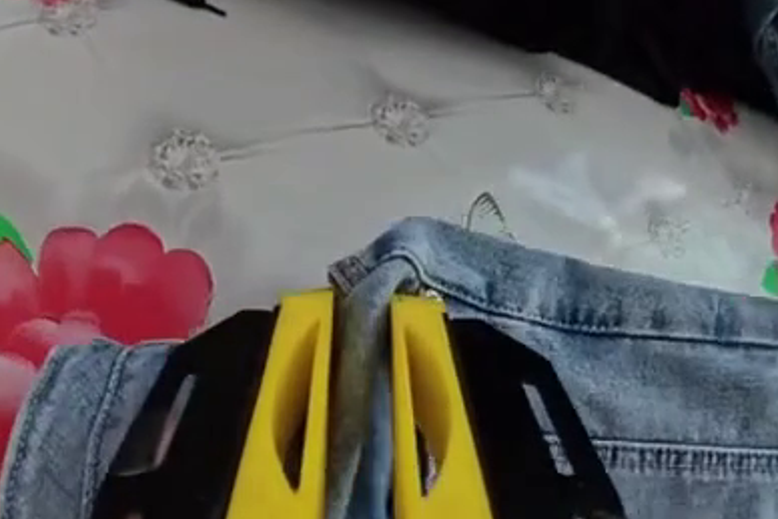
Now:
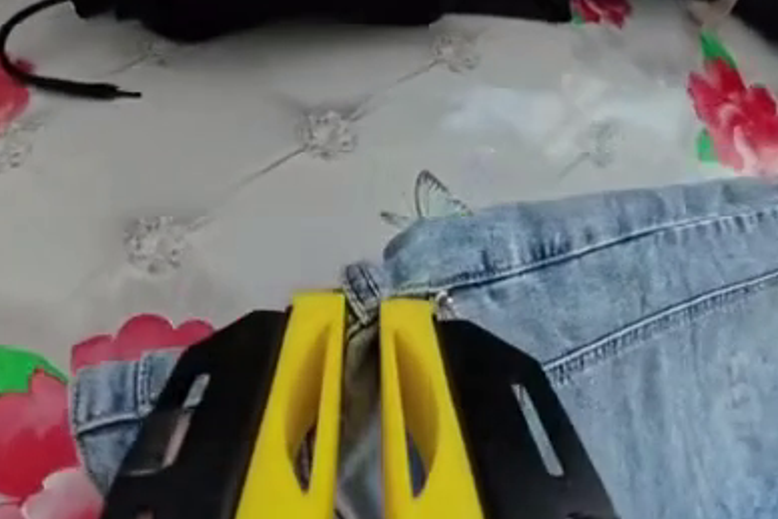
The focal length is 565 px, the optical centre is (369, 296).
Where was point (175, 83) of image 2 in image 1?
[263, 15]
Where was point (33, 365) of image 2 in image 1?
[3, 233]
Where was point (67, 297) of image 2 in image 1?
[69, 179]
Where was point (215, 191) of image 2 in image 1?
[263, 132]
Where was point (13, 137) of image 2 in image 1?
[82, 8]
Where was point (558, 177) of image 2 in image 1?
[620, 251]
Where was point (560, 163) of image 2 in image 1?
[627, 239]
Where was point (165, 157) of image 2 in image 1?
[225, 81]
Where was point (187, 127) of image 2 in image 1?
[259, 61]
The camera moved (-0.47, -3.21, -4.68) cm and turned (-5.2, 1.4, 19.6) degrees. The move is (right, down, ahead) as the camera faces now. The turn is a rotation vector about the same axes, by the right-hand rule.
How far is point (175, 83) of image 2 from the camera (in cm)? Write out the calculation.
In image 1: (263, 15)
Lens distortion: too large to triangulate
Depth by eye: about 40.0 cm
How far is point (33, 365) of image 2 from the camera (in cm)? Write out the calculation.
In image 1: (3, 233)
Lens distortion: too large to triangulate
Depth by eye: about 32.4 cm
